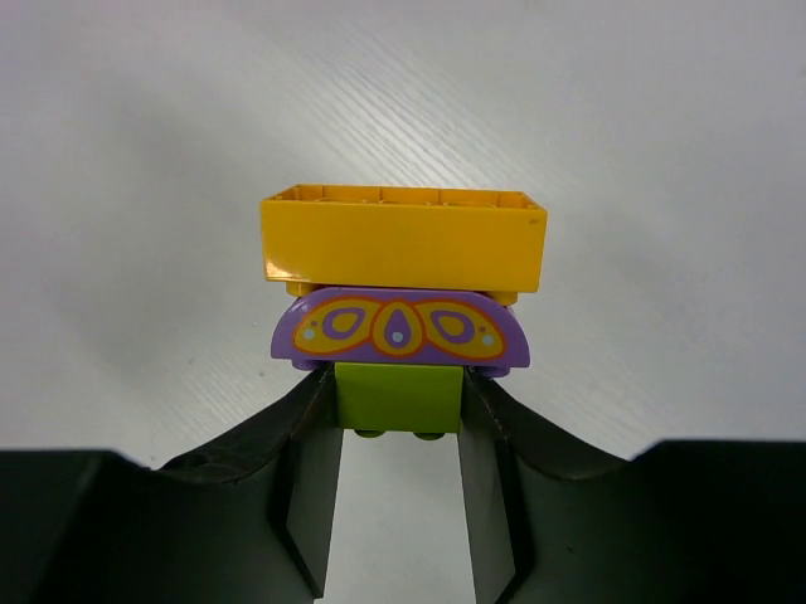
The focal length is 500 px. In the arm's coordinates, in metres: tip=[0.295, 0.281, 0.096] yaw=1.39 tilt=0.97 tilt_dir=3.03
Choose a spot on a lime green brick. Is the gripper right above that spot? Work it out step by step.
Lime green brick: pixel (382, 397)
Spot straight below the gripper: (398, 369)
Gap right in the image ~ -0.001 m
Gap up in the image ~ -0.006 m
Image right, in the arm's axes = (cos(yaw), sin(yaw)) = (cos(1.39), sin(1.39)) = (0.180, 0.984)
Image up, in the arm's axes = (-sin(yaw), cos(yaw)) = (-0.984, 0.180)
Move = gap right * image right + gap up * image up = -0.001 * (0.180, 0.984) + (-0.006) * (-0.984, 0.180) = (0.006, -0.002) m
Target = tip + move = (0.295, 0.281) + (0.006, -0.002) = (0.301, 0.279) m
Length of the move = sqrt(0.006**2 + (-0.002)**2) = 0.006 m
Lined up (within 0.02 m)? 0.006 < 0.02, so yes
